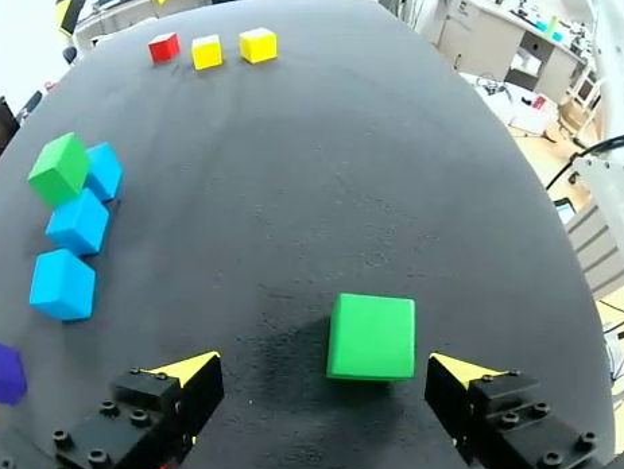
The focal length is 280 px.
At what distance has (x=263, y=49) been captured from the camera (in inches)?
9.90

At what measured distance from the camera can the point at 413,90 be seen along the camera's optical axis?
239mm

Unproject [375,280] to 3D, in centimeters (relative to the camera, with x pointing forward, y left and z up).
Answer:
(13.8, -3.2, -2.3)

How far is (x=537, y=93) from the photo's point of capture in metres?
1.48

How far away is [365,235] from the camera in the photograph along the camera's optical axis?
0.15 m

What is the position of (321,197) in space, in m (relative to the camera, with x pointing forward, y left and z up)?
(0.164, -0.005, 0.022)

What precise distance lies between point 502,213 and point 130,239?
243mm

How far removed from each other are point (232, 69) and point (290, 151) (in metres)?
0.16

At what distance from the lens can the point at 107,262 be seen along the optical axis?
140mm

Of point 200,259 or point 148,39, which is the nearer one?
point 200,259

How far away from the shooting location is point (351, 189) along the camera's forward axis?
169 millimetres

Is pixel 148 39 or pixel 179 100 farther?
pixel 148 39

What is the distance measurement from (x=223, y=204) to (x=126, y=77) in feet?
0.98

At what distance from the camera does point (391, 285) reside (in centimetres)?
13.7

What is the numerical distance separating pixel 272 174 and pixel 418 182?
93 mm

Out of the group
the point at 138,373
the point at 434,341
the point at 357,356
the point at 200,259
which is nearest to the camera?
the point at 138,373

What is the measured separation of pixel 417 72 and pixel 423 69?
0.66 inches

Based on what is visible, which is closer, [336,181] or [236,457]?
[236,457]

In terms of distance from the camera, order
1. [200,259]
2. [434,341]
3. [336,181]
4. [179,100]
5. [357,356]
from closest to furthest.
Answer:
[357,356] < [434,341] < [200,259] < [336,181] < [179,100]

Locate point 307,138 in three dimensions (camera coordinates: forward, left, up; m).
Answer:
(0.193, 0.003, 0.068)

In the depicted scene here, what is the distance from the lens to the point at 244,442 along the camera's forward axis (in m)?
0.10

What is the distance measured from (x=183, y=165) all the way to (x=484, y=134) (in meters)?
0.25

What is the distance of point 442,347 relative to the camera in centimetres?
11.9
